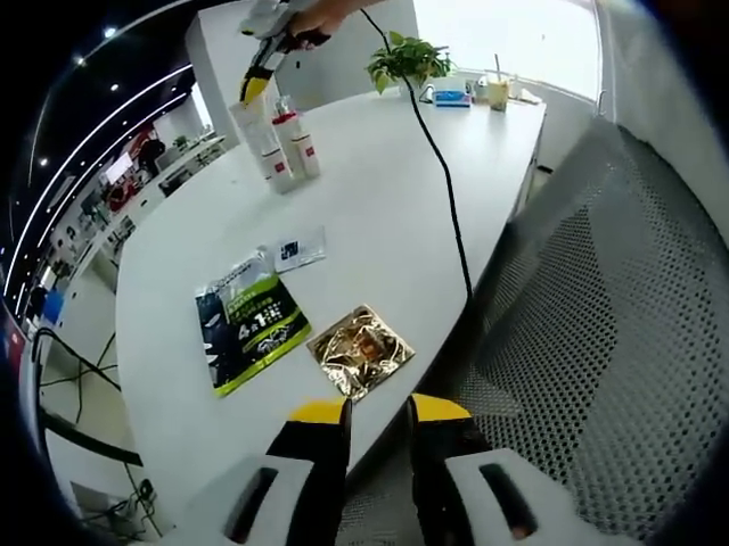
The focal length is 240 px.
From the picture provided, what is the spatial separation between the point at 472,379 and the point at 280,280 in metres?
0.203

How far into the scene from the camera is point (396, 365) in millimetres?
170

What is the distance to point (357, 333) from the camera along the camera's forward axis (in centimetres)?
19.1

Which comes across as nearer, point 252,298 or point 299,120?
point 252,298

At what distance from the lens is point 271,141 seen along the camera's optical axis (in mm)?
310

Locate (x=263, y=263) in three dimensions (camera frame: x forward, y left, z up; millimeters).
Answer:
(262, 133, 29)

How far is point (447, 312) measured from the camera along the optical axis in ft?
0.626

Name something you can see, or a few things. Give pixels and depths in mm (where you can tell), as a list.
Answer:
- black cable (449, 183)
- small clear sachet (299, 249)
- plant (409, 58)
- mesh chair (615, 330)
- gold foil sachet (361, 352): 180 mm
- white tube (253, 127): 288 mm

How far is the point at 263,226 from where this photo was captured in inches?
12.45

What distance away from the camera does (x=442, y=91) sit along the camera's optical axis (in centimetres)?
66.0

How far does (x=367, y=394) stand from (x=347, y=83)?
10.435ft

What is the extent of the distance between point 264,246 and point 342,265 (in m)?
0.123

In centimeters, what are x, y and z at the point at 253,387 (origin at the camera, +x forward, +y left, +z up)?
(17.2, 10.3, -8.4)

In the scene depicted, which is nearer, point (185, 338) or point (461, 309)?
point (461, 309)

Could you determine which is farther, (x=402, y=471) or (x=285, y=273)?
(x=285, y=273)

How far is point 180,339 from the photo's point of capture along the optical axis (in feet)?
0.695

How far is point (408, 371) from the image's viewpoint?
0.166 meters

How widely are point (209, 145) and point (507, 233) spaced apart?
2.697 meters
